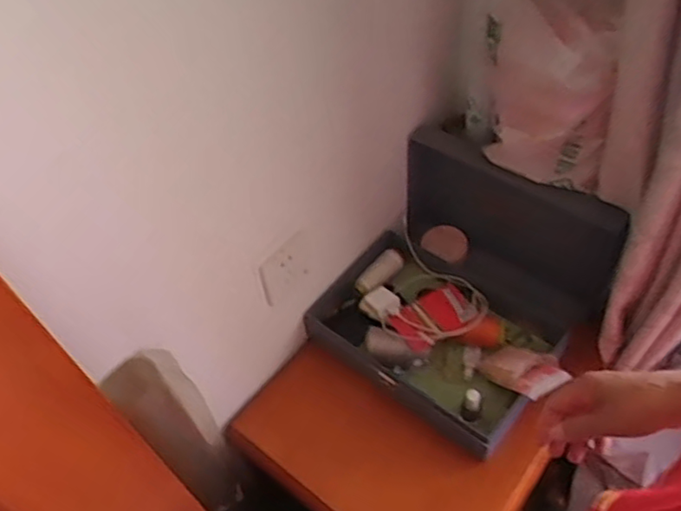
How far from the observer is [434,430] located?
35.30 inches

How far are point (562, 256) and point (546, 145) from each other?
0.21 meters

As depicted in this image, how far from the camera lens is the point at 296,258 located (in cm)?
90.5

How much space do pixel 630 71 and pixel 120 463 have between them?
2.203 ft

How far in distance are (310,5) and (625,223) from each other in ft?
2.33

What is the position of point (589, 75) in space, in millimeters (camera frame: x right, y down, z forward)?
(277, -200, 686)

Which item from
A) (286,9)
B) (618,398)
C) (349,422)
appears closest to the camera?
(618,398)

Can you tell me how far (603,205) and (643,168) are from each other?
83 mm

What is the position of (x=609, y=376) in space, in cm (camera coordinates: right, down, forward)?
(22.1, 9.9, 50.8)

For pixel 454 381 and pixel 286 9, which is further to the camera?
pixel 286 9

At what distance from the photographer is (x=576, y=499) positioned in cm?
102.1

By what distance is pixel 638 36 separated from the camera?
2.016 ft

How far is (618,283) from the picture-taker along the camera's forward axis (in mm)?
843

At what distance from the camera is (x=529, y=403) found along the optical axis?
82.4 cm

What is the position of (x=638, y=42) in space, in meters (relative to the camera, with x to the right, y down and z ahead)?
(0.301, -0.216, 0.623)

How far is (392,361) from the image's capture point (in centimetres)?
98.2

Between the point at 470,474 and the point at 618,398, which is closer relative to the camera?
the point at 618,398

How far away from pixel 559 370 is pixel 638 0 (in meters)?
0.49

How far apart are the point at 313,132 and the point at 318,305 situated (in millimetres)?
461

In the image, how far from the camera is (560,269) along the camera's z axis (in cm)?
98.9

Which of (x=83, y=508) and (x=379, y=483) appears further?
(x=379, y=483)

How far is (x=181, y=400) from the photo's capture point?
790mm

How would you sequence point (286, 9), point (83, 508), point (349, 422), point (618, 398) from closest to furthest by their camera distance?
point (618, 398) < point (83, 508) < point (349, 422) < point (286, 9)
